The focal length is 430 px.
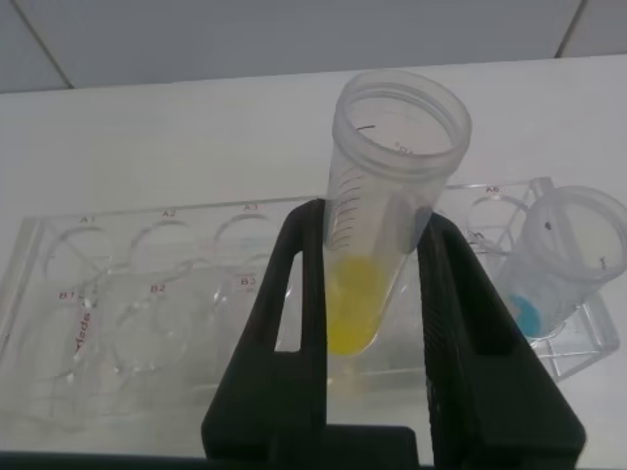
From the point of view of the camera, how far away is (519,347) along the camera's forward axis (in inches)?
3.09

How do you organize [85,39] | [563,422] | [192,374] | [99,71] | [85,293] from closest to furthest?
1. [563,422]
2. [192,374]
3. [85,293]
4. [85,39]
5. [99,71]

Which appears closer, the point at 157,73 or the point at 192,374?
the point at 192,374

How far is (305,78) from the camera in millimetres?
346

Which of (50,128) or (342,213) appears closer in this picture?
(342,213)

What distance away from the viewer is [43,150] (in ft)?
1.043

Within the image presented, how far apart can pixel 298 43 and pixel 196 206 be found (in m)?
0.163

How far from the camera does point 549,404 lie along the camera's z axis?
6.8 centimetres

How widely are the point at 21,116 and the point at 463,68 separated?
352mm

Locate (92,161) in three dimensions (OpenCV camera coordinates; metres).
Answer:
(-0.157, -0.052, 0.310)

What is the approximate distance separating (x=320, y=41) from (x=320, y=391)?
303 mm

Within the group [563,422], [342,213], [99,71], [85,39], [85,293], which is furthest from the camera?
[99,71]

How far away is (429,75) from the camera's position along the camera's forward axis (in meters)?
0.342

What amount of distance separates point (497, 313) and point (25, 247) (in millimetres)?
267

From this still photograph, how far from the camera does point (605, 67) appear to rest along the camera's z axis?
0.338 m

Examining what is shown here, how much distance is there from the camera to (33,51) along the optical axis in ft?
1.042

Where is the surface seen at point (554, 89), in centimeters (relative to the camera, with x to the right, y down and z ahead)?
(19.3, -11.6, 32.7)

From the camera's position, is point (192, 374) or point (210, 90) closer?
point (192, 374)

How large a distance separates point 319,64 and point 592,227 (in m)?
0.267

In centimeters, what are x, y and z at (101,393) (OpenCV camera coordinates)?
(-10.9, 8.2, 22.2)

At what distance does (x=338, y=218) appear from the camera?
112mm

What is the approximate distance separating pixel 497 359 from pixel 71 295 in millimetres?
246

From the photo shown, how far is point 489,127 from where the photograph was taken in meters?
0.309
